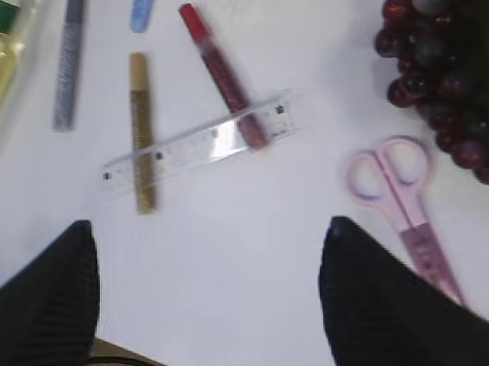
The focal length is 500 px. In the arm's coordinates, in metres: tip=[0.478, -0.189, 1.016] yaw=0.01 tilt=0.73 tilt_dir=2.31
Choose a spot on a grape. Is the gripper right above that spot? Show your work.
Grape: pixel (461, 69)
Spot straight below the gripper: (381, 195)
Gap right in the image ~ 0.048 m
Gap up in the image ~ 0.070 m
Image right, in the arm's axes = (cos(yaw), sin(yaw)) = (cos(0.01), sin(0.01)) = (1.000, 0.010)
Image up, in the arm's axes = (-sin(yaw), cos(yaw)) = (-0.010, 1.000)
Move = gap right * image right + gap up * image up = 0.048 * (1.000, 0.010) + 0.070 * (-0.010, 1.000) = (0.047, 0.070) m
Goal = tip + move = (0.478, -0.189) + (0.047, 0.070) = (0.525, -0.119) m
Distance to move = sqrt(0.047**2 + 0.070**2) = 0.084 m
Lined up (within 0.02 m)? 0.084 >= 0.02, so no
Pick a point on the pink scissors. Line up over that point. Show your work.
Pink scissors: pixel (407, 202)
Spot straight below the gripper: (381, 195)
Gap right in the image ~ 0.014 m
Gap up in the image ~ -0.004 m
Image right, in the arm's axes = (cos(yaw), sin(yaw)) = (cos(0.01), sin(0.01)) = (1.000, 0.010)
Image up, in the arm's axes = (-sin(yaw), cos(yaw)) = (-0.010, 1.000)
Move = gap right * image right + gap up * image up = 0.014 * (1.000, 0.010) + (-0.004) * (-0.010, 1.000) = (0.014, -0.004) m
Goal = tip + move = (0.478, -0.189) + (0.014, -0.004) = (0.492, -0.193) m
Distance to move = sqrt(0.014**2 + (-0.004)**2) = 0.015 m
Lined up before moving (within 0.02 m)? 0.015 < 0.02, so yes
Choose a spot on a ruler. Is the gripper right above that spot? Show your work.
Ruler: pixel (201, 145)
Spot straight below the gripper: (381, 195)
Gap right in the image ~ -0.126 m
Gap up in the image ~ 0.034 m
Image right, in the arm's axes = (cos(yaw), sin(yaw)) = (cos(0.01), sin(0.01)) = (1.000, 0.010)
Image up, in the arm's axes = (-sin(yaw), cos(yaw)) = (-0.010, 1.000)
Move = gap right * image right + gap up * image up = -0.126 * (1.000, 0.010) + 0.034 * (-0.010, 1.000) = (-0.126, 0.033) m
Goal = tip + move = (0.478, -0.189) + (-0.126, 0.033) = (0.352, -0.156) m
Distance to move = sqrt((-0.126)**2 + 0.033**2) = 0.130 m
Lined up (within 0.02 m)? 0.130 >= 0.02, so no
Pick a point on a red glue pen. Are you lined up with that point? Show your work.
Red glue pen: pixel (223, 77)
Spot straight below the gripper: (381, 195)
Gap right in the image ~ -0.105 m
Gap up in the image ~ 0.083 m
Image right, in the arm's axes = (cos(yaw), sin(yaw)) = (cos(0.01), sin(0.01)) = (1.000, 0.010)
Image up, in the arm's axes = (-sin(yaw), cos(yaw)) = (-0.010, 1.000)
Move = gap right * image right + gap up * image up = -0.105 * (1.000, 0.010) + 0.083 * (-0.010, 1.000) = (-0.106, 0.082) m
Goal = tip + move = (0.478, -0.189) + (-0.106, 0.082) = (0.372, -0.107) m
Distance to move = sqrt((-0.106)**2 + 0.082**2) = 0.134 m
Lined up (within 0.02 m)? 0.134 >= 0.02, so no
